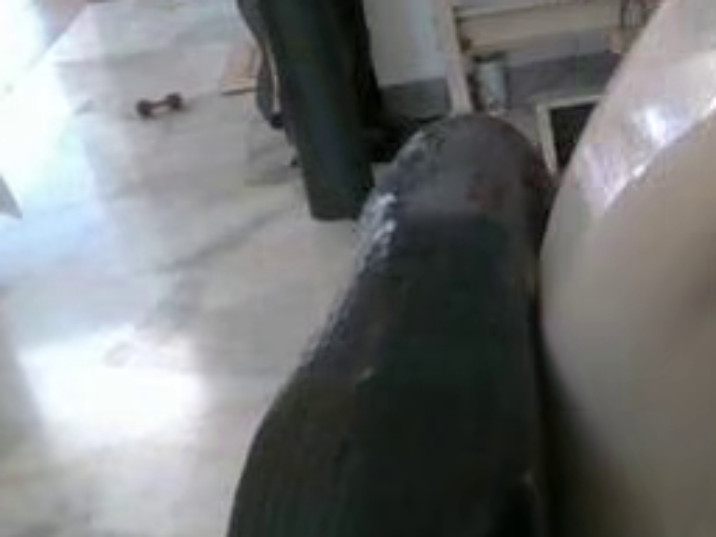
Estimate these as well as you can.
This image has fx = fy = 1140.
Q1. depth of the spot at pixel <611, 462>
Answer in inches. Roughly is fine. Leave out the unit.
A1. 3

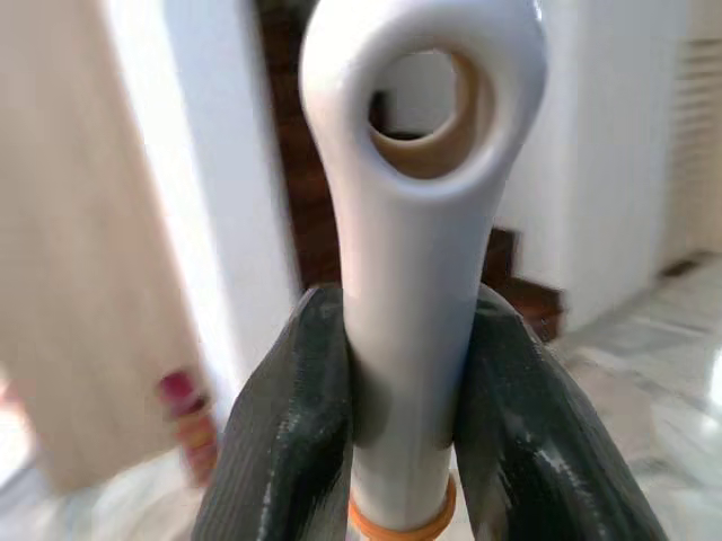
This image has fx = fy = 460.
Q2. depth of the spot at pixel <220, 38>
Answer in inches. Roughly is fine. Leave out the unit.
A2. 30

